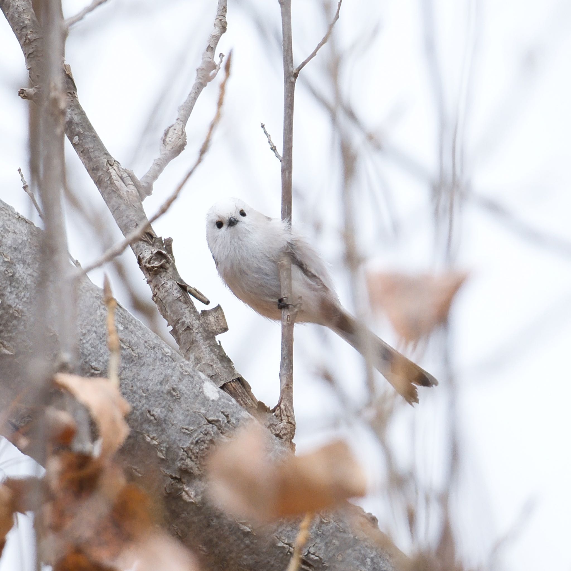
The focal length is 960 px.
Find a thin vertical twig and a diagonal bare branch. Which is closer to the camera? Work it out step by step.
Thin vertical twig: at (111, 334), depth ≈ 38.2 cm
Diagonal bare branch: at (169, 200), depth ≈ 44.2 cm
Depths: 38.2 < 44.2
Answer: thin vertical twig
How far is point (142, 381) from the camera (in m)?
0.554
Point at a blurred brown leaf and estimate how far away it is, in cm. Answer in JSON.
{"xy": [280, 477], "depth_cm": 39.8}
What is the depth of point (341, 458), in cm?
38.3
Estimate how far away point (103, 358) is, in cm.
55.1
